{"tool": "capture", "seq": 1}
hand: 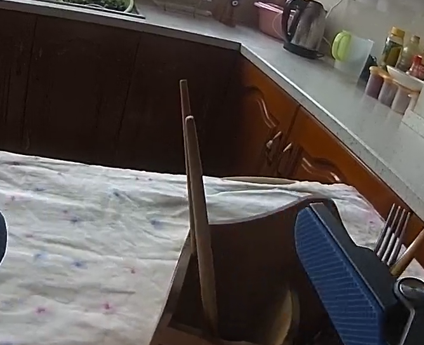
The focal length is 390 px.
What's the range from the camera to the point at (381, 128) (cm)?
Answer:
91.4
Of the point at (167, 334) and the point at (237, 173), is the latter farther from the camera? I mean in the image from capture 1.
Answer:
yes
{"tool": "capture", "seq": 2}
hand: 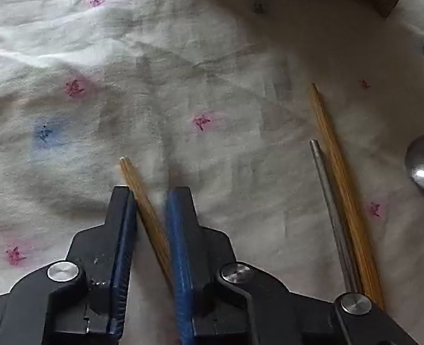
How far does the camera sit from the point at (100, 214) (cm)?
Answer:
12.4
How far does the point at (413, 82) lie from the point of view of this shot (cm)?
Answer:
17.2
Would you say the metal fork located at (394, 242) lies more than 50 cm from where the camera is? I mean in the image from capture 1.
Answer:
no
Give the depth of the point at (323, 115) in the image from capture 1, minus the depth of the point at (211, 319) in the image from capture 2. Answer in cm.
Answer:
81.7
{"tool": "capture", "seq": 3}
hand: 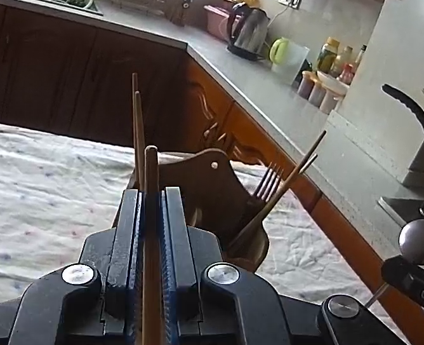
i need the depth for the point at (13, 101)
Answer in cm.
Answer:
136.1
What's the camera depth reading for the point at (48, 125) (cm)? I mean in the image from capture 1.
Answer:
131.7
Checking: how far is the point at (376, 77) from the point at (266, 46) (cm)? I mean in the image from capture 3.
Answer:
86.1
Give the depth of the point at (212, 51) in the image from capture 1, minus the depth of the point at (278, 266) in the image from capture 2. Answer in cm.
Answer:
119.4
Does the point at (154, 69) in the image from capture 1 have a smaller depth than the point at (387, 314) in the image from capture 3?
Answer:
no
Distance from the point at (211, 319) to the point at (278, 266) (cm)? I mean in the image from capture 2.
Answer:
5.4
